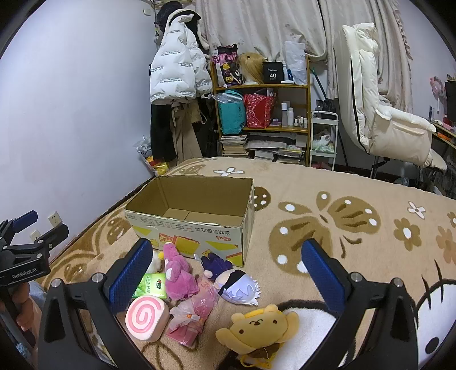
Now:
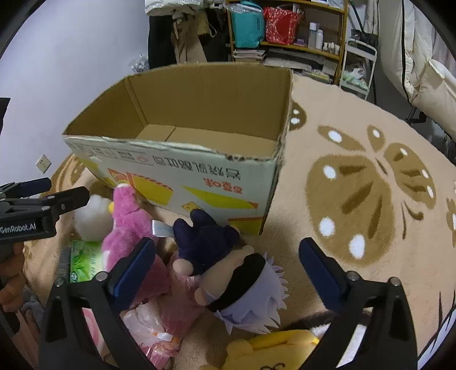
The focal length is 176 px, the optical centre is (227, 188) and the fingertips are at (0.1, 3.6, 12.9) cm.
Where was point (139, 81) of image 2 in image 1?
[166, 181]
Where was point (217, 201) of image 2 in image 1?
[221, 247]
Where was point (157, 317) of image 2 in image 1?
[191, 306]
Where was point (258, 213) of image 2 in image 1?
[239, 250]
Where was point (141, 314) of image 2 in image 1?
[181, 307]
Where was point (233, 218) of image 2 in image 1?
[228, 256]
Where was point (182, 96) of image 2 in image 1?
[194, 194]
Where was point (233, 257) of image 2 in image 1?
[229, 270]
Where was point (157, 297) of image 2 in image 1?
[191, 296]
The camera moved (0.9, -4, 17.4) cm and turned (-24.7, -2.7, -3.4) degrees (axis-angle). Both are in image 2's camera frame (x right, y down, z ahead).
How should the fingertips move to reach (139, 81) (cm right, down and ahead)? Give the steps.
Match in image 1: (166, 181)
Lens distortion: too large to triangulate
Estimated depth ≈ 20.9 cm
Right of the camera ≈ -13.5 cm
Down from the camera ≈ -16.6 cm
Offset = (right, down, depth) − fingertips = (-13.5, -16.6, 20.9) − (0.1, 3.6, 12.9) = (-13.6, -20.2, 8.0) cm
Would closing now pinch that exact spot? no
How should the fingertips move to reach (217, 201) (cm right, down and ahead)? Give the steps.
Match in image 1: (221, 247)
Lens distortion: too large to triangulate
Estimated depth ≈ 12.7 cm
Right of the camera = (x − centre x) × depth / focal length = (217 − 227) × 12.7 / 176 = -0.7 cm
Down from the camera = (y − centre y) × depth / focal length = (201 − 188) × 12.7 / 176 = 0.9 cm
Offset = (right, down, depth) − fingertips = (-0.7, 0.9, 12.7) − (0.1, 3.6, 12.9) = (-0.8, -2.7, -0.2) cm
Would closing now pinch that exact spot? no
